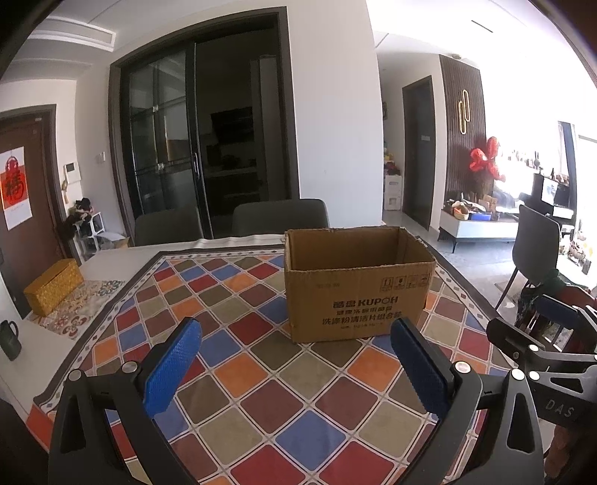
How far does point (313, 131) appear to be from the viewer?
1.328 m

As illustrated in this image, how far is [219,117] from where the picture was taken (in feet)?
7.881

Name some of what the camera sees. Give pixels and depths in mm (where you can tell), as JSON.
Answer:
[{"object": "table", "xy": [112, 257], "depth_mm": 766}, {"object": "yellow woven box", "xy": [54, 287]}, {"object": "red paper hanging", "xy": [13, 183]}, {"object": "smaller patterned mat", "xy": [80, 310]}, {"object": "cardboard box", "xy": [358, 295], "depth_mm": 318}, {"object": "dark mug", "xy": [9, 340]}]

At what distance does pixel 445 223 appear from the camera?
7.182ft

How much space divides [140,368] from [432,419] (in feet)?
1.096

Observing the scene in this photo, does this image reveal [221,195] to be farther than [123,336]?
Yes

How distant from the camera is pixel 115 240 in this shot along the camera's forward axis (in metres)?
1.546

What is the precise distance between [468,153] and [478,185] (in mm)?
407

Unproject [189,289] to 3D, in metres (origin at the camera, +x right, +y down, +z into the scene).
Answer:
(-0.273, 0.091, 0.540)

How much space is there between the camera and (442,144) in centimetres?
203.0

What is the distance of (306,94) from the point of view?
1213mm

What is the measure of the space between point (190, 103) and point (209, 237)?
3.567ft

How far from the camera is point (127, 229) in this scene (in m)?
1.625

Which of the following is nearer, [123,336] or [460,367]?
[460,367]

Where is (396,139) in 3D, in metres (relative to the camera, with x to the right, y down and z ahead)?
(1.684, -1.905, 3.217)

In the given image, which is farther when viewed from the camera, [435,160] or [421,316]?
[435,160]

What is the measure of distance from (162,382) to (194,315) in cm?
42.4

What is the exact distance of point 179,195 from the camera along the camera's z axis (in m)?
1.637
